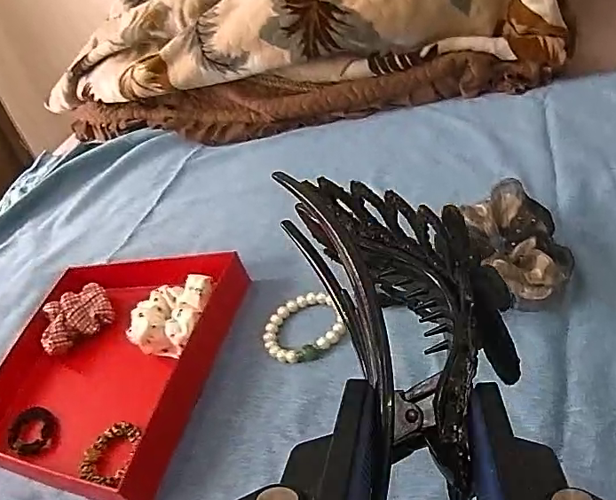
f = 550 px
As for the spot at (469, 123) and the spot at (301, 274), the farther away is the spot at (469, 123).
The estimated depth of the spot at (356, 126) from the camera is 66.2 centimetres.
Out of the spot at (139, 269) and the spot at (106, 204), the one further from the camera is the spot at (106, 204).
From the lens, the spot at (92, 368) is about 47.4 centimetres away.
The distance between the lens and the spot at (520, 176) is 46.3 centimetres.
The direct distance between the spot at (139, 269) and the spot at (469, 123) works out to 38.3 centimetres.
